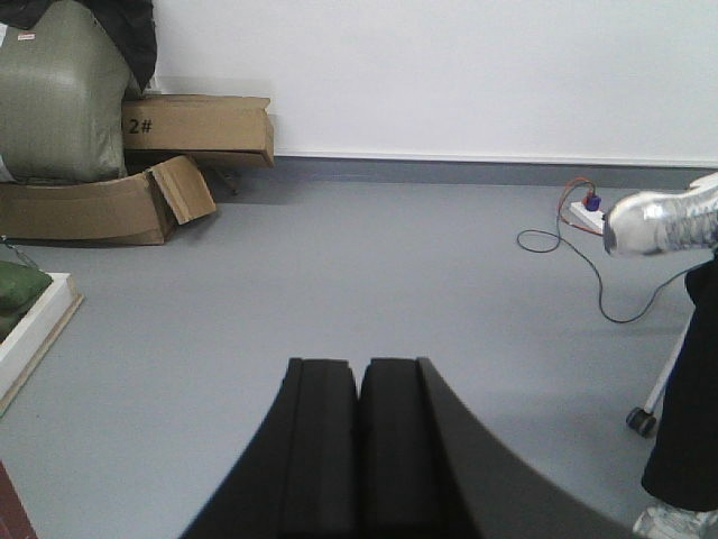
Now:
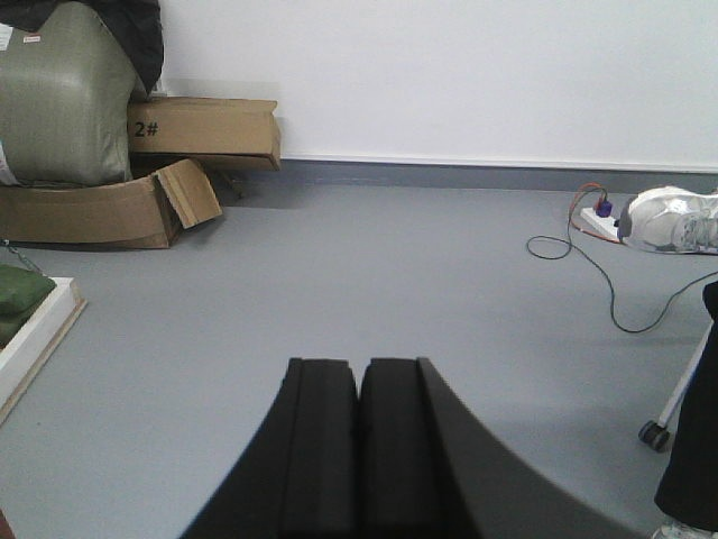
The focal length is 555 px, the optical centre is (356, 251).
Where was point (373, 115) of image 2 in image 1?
[365, 111]
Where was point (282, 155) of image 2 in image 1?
[275, 152]
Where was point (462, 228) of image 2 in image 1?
[454, 223]
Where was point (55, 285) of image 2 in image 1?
[52, 281]
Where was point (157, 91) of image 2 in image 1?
[151, 89]
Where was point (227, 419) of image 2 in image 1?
[224, 410]
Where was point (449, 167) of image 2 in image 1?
[440, 163]
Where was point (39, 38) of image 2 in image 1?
[33, 36]
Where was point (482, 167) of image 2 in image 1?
[473, 163]
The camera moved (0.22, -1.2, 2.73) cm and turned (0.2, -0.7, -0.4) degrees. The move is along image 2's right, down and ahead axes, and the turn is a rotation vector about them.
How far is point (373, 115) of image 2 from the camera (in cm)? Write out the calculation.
In image 1: (365, 111)
Lens distortion: small
Without the rotation = (365, 111) rotated by (-0.2, 0.7, 0.4) degrees = (373, 113)
Shift in y = 113 - 115 = -2 px, too small to triangulate
Depth by eye ≈ 223.1 cm
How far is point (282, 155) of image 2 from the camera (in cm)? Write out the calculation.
In image 1: (275, 152)
Lens distortion: small
Without the rotation = (275, 152) rotated by (-0.2, 0.7, 0.4) degrees = (283, 154)
Shift in x = 283 - 282 = 1 px, too small to triangulate
Depth by eye ≈ 234.7 cm
